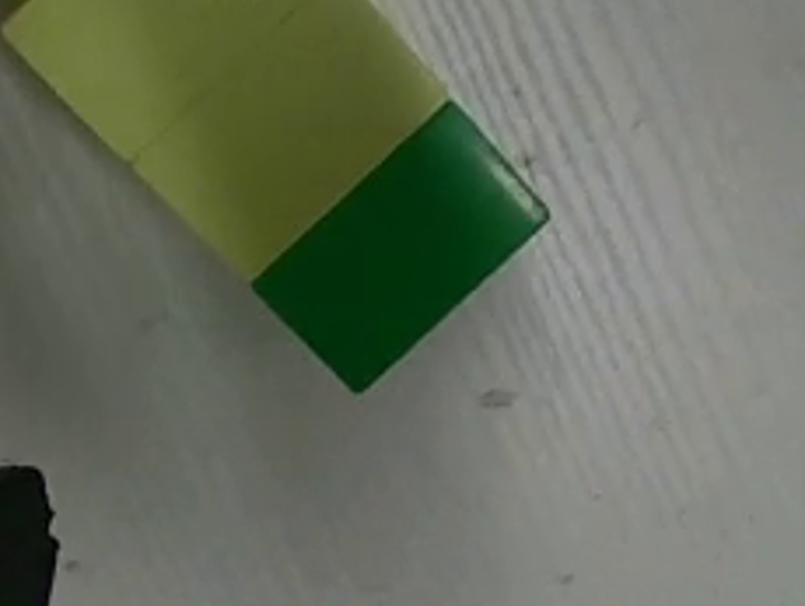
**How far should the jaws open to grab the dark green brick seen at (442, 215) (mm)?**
18 mm

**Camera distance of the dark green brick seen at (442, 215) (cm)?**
16.1 cm

